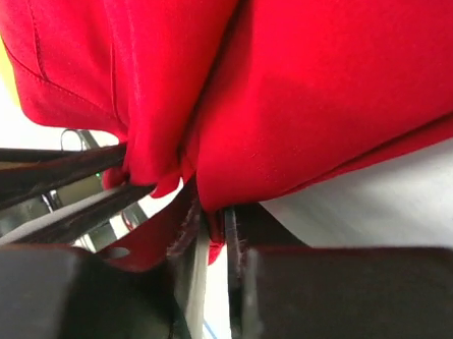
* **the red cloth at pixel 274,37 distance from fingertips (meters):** 0.07
